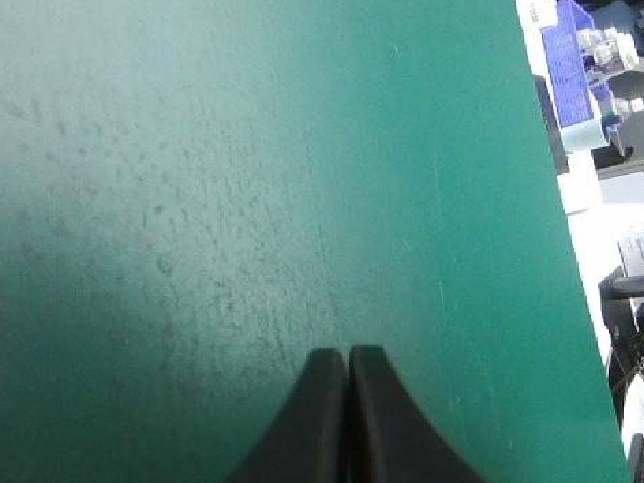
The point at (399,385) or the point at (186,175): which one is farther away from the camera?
the point at (186,175)
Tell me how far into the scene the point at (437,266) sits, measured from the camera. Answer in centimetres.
roughly 50.3 centimetres
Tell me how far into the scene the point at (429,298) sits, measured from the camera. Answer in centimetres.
roughly 48.4 centimetres
